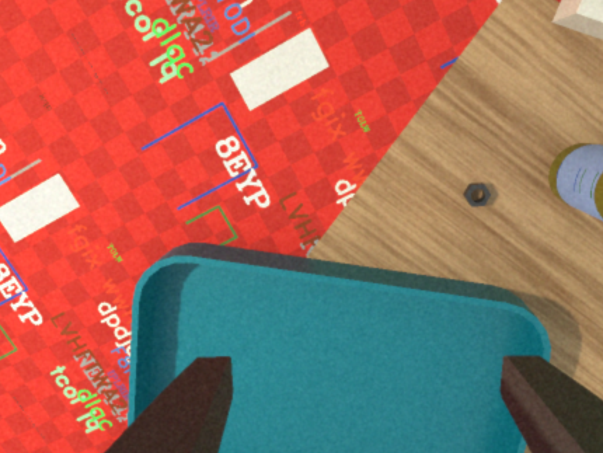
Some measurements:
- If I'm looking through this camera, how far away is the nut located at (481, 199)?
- 375 mm
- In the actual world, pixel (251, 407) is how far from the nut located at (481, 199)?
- 254 mm
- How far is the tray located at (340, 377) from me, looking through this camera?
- 422 mm
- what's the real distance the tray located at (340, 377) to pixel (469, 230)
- 159 mm
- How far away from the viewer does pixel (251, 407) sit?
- 436 mm
